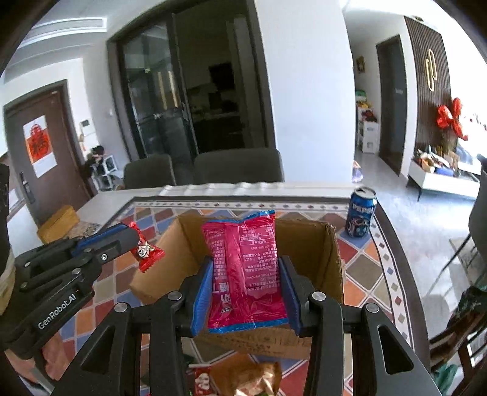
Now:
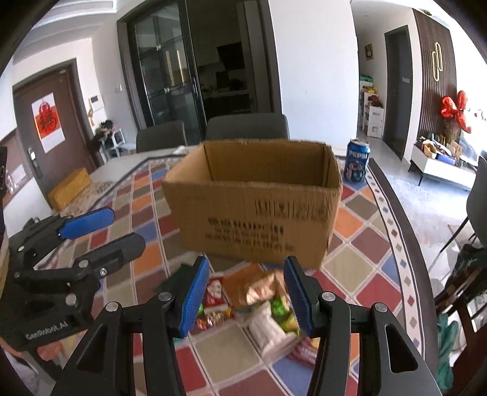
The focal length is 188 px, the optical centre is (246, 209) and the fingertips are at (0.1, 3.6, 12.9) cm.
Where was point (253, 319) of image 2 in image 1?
out of view
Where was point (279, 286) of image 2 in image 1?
[266, 386]
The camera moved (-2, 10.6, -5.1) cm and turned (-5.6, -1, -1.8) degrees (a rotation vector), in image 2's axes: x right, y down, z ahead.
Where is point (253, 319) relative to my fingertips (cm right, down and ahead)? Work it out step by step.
Match in image 1: out of view, so can't triangulate
Depth by eye ≈ 20.2 cm
Right of the camera ≈ 0.9 cm
Down from the camera ≈ 13.3 cm
From the fingertips = (right, down, depth) − fingertips = (0.9, 13.3, 20.2) − (0.1, 3.6, 12.9) = (0.8, 9.7, 7.3) cm
Between the fingers? no
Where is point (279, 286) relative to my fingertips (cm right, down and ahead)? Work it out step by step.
Match in image 1: (266, 386)
Lens distortion: too large to triangulate
Depth by eye ≈ 22.2 cm
Right of the camera ≈ 4.2 cm
Down from the camera ≈ 9.7 cm
From the fingertips = (right, down, depth) − fingertips = (4.2, 9.7, 22.2) − (0.1, 3.6, 12.9) = (4.1, 6.1, 9.3) cm
Between the fingers? no
